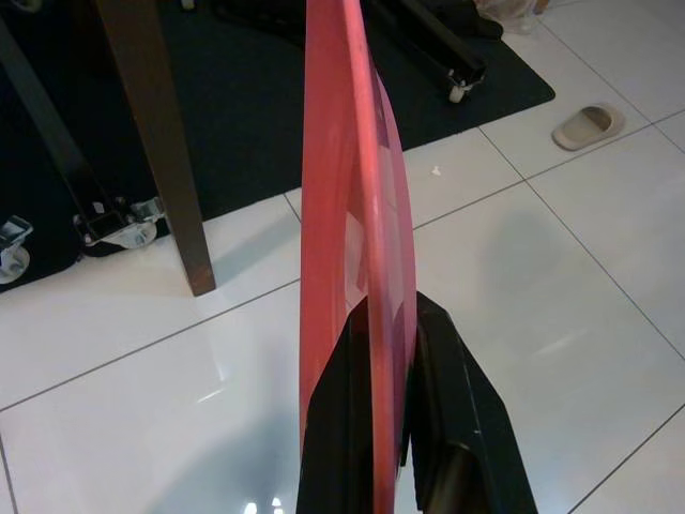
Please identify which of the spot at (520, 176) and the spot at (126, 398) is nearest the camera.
the spot at (126, 398)
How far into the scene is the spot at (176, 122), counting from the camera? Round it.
42 cm
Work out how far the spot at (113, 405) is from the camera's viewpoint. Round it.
65 cm
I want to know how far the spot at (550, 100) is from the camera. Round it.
119 cm
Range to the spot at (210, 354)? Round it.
71 cm
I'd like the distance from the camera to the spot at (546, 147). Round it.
109 cm
